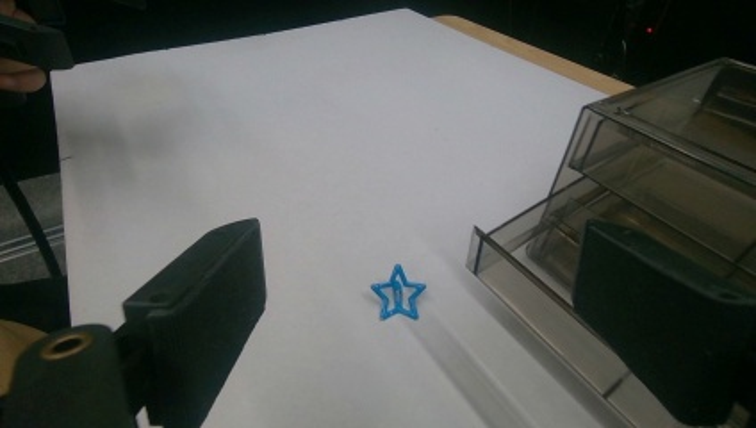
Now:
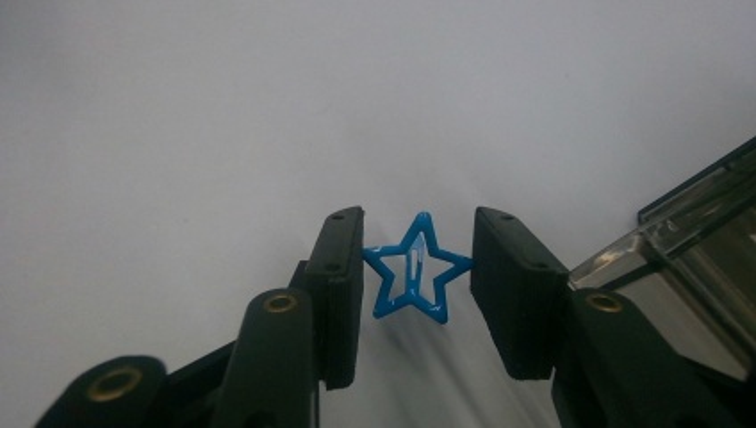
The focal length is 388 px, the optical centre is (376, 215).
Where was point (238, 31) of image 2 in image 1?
[283, 176]
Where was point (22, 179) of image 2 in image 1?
[168, 258]
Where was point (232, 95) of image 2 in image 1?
[283, 208]
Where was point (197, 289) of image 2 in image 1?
[270, 306]
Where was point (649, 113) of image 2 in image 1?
[532, 199]
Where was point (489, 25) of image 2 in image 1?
[432, 161]
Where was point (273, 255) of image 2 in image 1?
[312, 287]
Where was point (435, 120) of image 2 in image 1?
[402, 213]
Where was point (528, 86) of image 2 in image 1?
[457, 191]
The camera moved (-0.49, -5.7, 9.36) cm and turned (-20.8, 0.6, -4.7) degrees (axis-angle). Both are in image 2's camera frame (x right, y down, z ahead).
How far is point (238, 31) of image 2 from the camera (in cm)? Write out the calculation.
Match in image 1: (283, 176)
Lens distortion: small
With the camera's turn undone = (283, 176) rotated by (20.8, -0.6, 4.7) degrees = (278, 12)
Disparity in x = 278 - 238 = 40 px
Pixels from centre = 278 - 376 = -98 px
Depth = (focal length · move right - pixels from centre · move ahead) / disparity = (388 · (-0.49) - (-98) · 9.36) / 40 = (-190.12 - (-917.28)) / 40 = 727.16 / 40 = 18.2 cm
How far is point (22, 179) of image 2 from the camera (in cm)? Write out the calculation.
Match in image 1: (168, 258)
Lens distortion: small
With the camera's turn undone = (168, 258) rotated by (20.8, -0.6, 4.7) degrees = (158, 96)
Disparity in x = 158 - 22 = 136 px
Pixels from centre = 158 - 376 = -218 px
Depth = (focal length · move right - pixels from centre · move ahead) / disparity = (388 · (-0.49) - (-218) · 9.36) / 136 = (-190.12 - (-2040.48)) / 136 = 1850.36 / 136 = 13.6 cm
